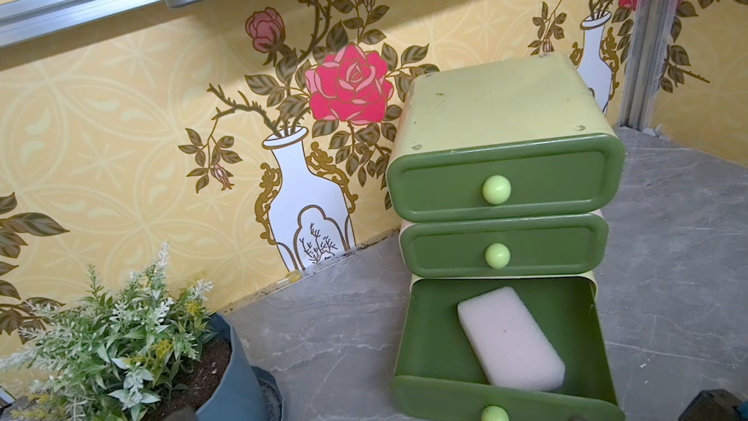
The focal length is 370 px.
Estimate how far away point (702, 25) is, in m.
0.599
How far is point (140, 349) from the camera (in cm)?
29.2
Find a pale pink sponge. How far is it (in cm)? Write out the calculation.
Position in the image: (511, 341)
Opposite edges: (479, 360), (541, 330)
Apparent size = √((541 - 479)² + (360 - 330)²) = 69 px
Physical size ≈ 6.4 cm
Depth = focal length · physical size / apparent size = 370 · 6.4 / 69 = 34.3 cm
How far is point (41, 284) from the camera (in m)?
0.483
